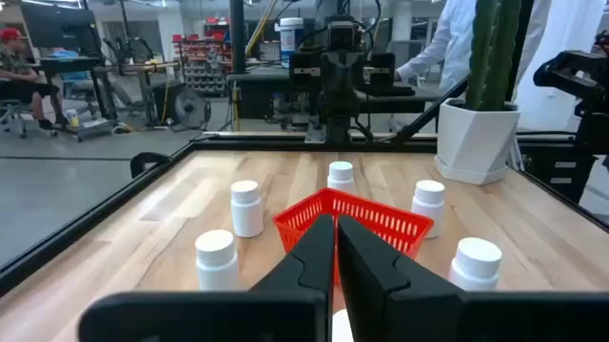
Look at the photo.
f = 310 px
Camera-wise, the point at (486, 273) or the point at (162, 75), which is closer?
[A] the point at (162, 75)
[B] the point at (486, 273)
Answer:
B
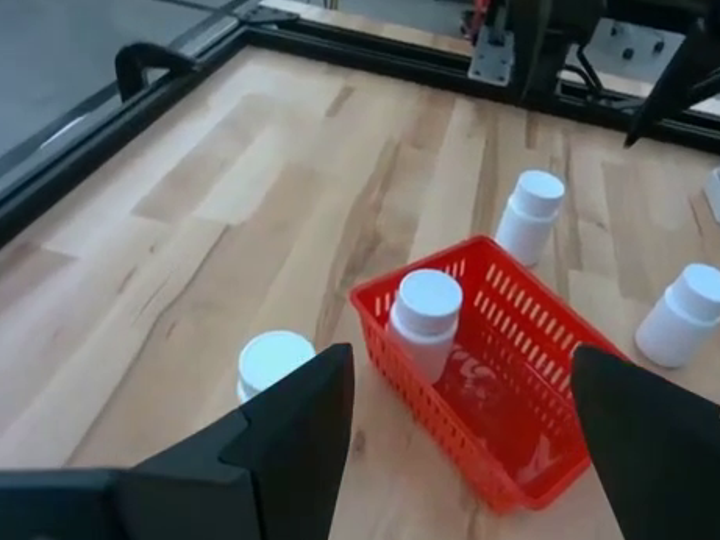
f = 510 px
Camera-wise, the point at (11, 28) or the point at (311, 408), which is closer?
[A] the point at (311, 408)
[B] the point at (11, 28)
Answer:
A
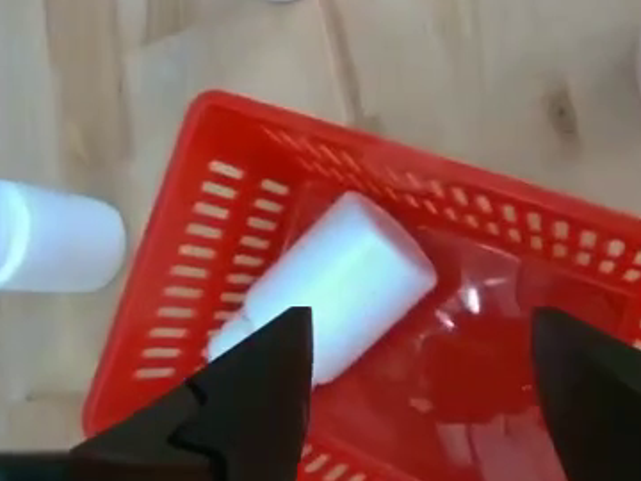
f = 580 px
Camera-wise, the point at (577, 367) or the point at (478, 382), which is closer?
[A] the point at (577, 367)
[B] the point at (478, 382)
Answer:
A
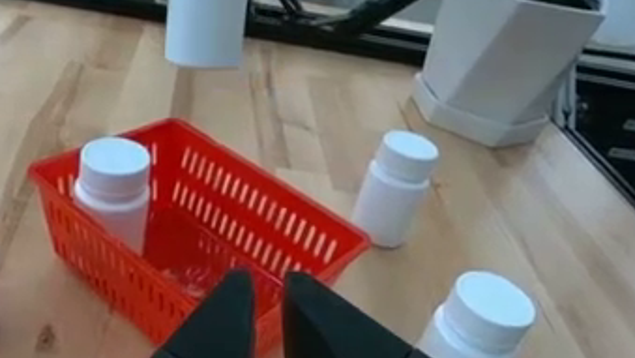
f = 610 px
Camera-wise, the point at (405, 285) or the point at (467, 25), which is closer?
[A] the point at (467, 25)
[B] the point at (405, 285)
Answer:
B
